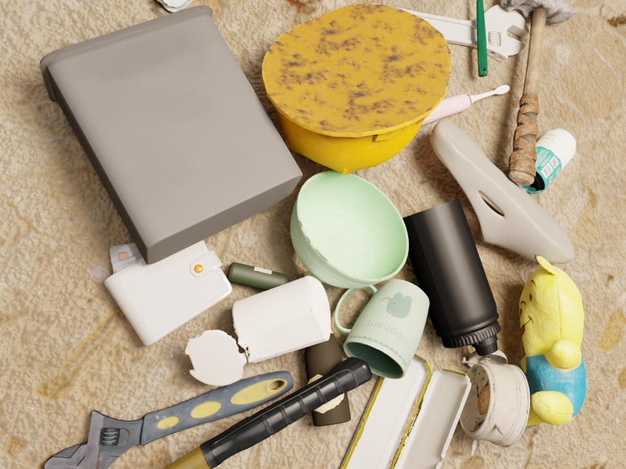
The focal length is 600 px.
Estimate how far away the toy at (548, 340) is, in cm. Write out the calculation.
Opposite edges: (544, 258), (549, 424)
Real size across the line of sight ≈ 22.0 cm
Size in the image = √((549 − 544)² + (424 − 258)²) = 166 px
Distance = focal length × real size / size in the image = 600 × 22.0 / 166 = 79.5 cm
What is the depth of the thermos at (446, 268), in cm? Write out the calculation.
Opposite edges: (429, 208), (480, 355)
Real size across the line of sight ≈ 20.2 cm
Size in the image = √((480 − 429)² + (355 − 208)²) = 156 px
Distance = focal length × real size / size in the image = 600 × 20.2 / 156 = 77.7 cm
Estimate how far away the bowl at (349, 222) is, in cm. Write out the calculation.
Opposite edges: (290, 233), (408, 233)
Real size across the line of sight ≈ 14.2 cm
Size in the image = 408 − 290 = 118 px
Distance = focal length × real size / size in the image = 600 × 14.2 / 118 = 72.2 cm
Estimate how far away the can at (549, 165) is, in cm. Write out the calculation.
Opposite edges: (569, 133), (522, 188)
Real size across the line of sight ≈ 10.7 cm
Size in the image = √((569 − 522)² + (188 − 133)²) = 72 px
Distance = focal length × real size / size in the image = 600 × 10.7 / 72 = 89.2 cm
